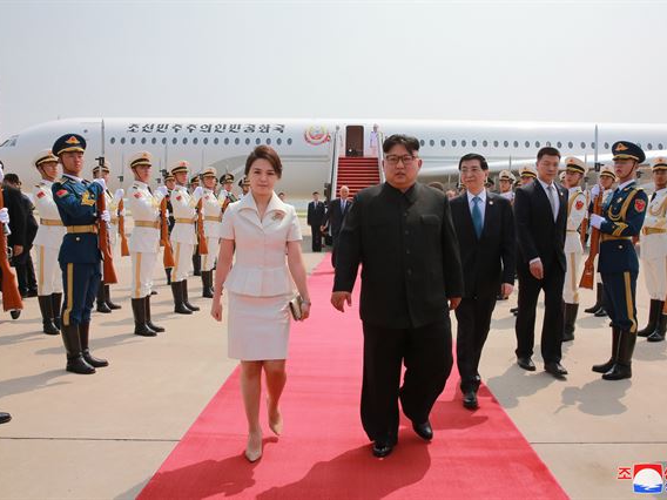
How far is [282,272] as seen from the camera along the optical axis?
129 inches

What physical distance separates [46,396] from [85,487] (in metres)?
1.72

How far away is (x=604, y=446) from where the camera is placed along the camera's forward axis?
11.2 feet

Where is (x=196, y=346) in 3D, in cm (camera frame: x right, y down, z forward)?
(-142, 100, 591)

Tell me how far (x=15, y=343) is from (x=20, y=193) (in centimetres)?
223

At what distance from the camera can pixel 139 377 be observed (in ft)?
15.9

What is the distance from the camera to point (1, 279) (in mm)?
4069

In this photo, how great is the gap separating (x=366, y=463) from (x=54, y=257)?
512 centimetres

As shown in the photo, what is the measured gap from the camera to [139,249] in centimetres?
646

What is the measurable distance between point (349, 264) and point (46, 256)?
4.95 meters

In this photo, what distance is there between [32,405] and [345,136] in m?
17.1

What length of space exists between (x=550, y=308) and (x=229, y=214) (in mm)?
3078

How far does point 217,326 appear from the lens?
22.7ft

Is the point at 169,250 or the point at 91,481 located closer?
the point at 91,481

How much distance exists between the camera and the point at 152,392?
4.44m

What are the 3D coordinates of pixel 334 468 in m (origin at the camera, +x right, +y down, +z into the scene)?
(0.00, 1.20, 3.12)

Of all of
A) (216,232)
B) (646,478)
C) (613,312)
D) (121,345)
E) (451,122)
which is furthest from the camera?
(451,122)

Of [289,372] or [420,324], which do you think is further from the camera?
[289,372]

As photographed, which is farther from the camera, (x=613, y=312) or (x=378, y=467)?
(x=613, y=312)

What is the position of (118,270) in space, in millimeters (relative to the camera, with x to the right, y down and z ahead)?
(-4681, 446, 12452)

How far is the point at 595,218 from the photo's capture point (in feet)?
16.1

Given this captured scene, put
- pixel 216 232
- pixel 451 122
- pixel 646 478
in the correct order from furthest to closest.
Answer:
pixel 451 122
pixel 216 232
pixel 646 478

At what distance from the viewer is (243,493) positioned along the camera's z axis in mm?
2843
